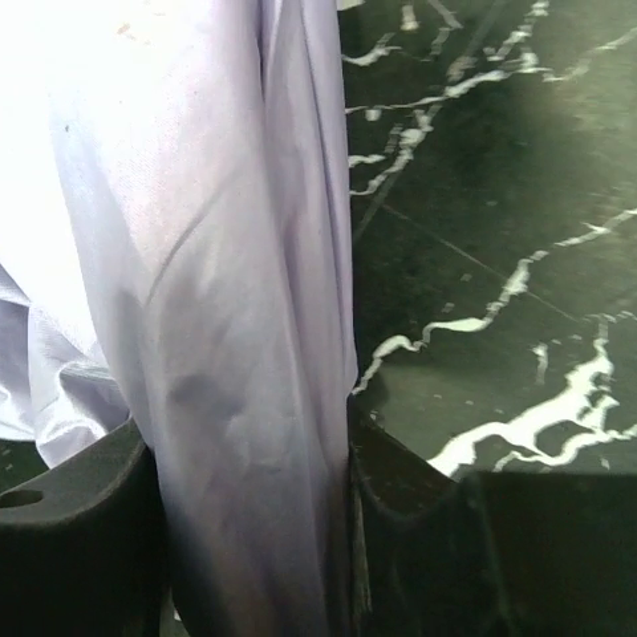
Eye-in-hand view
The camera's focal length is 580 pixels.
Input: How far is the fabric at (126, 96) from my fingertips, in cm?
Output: 8.6 cm
